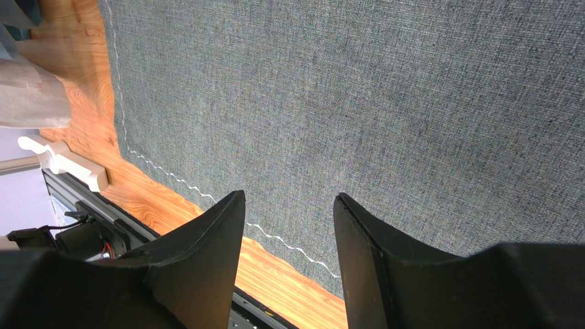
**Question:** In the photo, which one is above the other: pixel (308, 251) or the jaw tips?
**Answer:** The jaw tips appear above pixel (308, 251) in the photo.

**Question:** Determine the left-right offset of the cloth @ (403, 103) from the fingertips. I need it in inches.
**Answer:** Should be 2.5 in to the right.

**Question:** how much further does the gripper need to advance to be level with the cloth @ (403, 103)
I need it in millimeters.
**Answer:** 48 mm in the pointing direction.

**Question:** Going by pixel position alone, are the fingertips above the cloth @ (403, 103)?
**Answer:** No.

